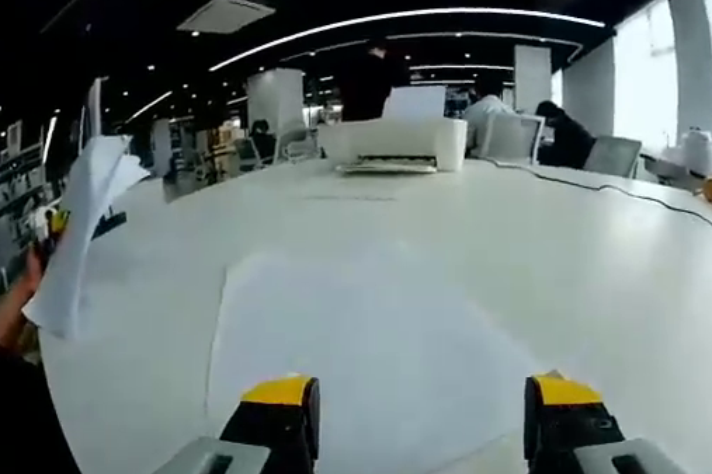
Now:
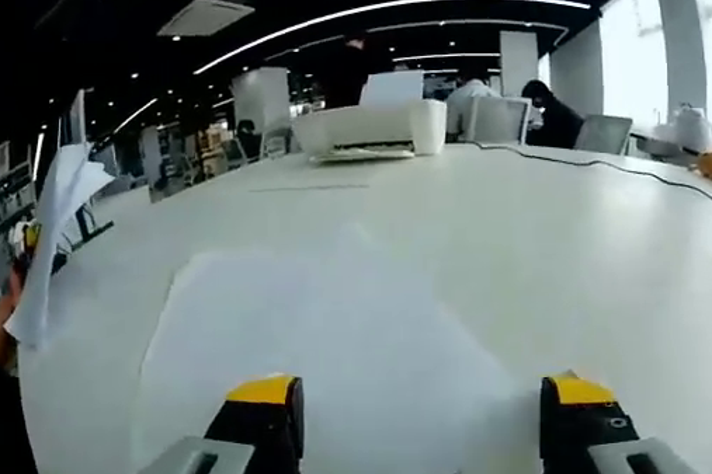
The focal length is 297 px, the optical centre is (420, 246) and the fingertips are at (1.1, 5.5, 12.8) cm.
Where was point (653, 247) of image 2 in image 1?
[655, 270]
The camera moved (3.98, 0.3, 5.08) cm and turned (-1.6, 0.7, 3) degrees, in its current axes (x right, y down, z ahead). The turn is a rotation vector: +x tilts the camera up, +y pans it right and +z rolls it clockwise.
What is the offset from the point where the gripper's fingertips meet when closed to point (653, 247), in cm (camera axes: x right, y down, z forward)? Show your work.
Match in image 1: (655, 270)
Lens distortion: too large to triangulate
Estimated depth ~ 23.0 cm
Right of the camera ~ 23.4 cm
Down from the camera ~ 0.1 cm
From the fingertips = (right, down, depth) - fingertips = (23.4, 0.1, 23.0) - (1.1, 5.5, 12.8) = (22.3, -5.4, 10.2) cm
Between the fingers? no
